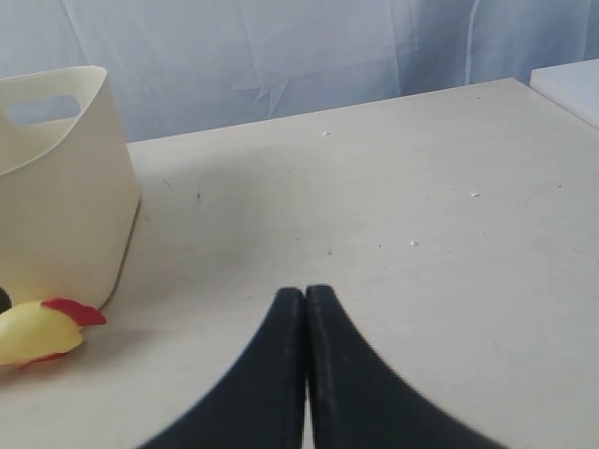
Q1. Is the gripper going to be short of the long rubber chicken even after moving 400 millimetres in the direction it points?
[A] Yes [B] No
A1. [B] No

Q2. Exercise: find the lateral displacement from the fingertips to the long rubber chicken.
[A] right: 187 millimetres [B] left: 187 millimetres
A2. [B] left: 187 millimetres

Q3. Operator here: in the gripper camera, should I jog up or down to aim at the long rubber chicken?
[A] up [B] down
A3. [B] down

